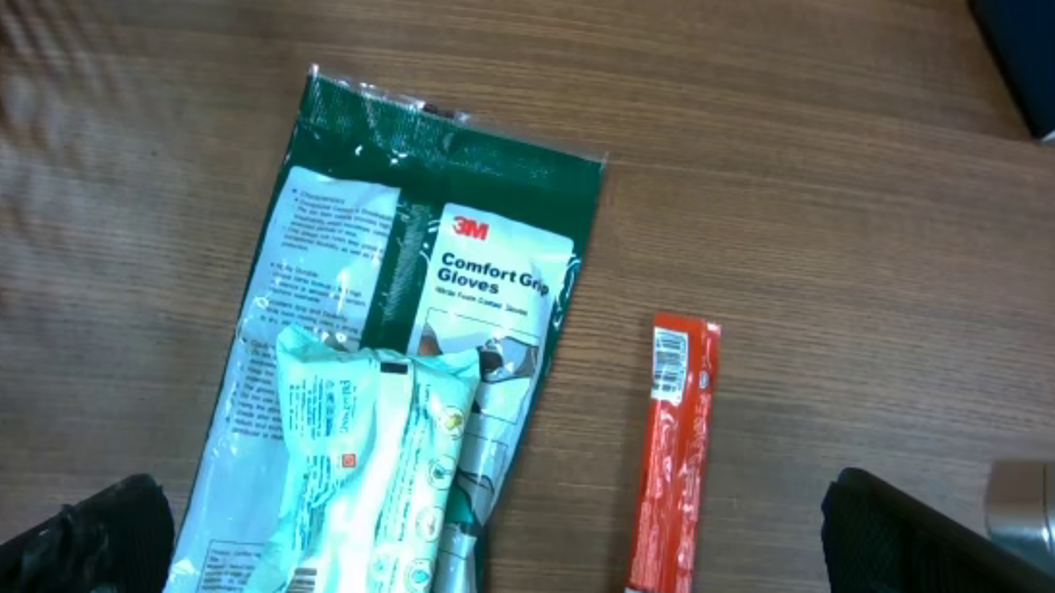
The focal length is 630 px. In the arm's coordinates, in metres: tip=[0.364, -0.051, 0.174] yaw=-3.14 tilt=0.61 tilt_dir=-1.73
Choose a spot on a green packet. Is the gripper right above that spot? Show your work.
Green packet: pixel (426, 234)
Going straight down, the gripper lands at: (452, 429)
Error right in the picture ≈ -0.012 m
Error up in the picture ≈ 0.080 m
Picture right, in the arm's axes = (cos(yaw), sin(yaw)) = (cos(-3.14), sin(-3.14)) = (-1.000, -0.002)
Picture up, in the arm's axes = (-sin(yaw), cos(yaw)) = (0.002, -1.000)
Move = error right × picture right + error up × picture up = -0.012 × (-1.000, -0.002) + 0.080 × (0.002, -1.000) = (0.012, -0.080) m
Goal = tip + move = (0.364, -0.051) + (0.012, -0.080) = (0.376, -0.131) m
Length of the move = √(0.012² + (-0.080)²) = 0.081 m
Lined up (within 0.02 m)? 0.081 ≥ 0.02, so no
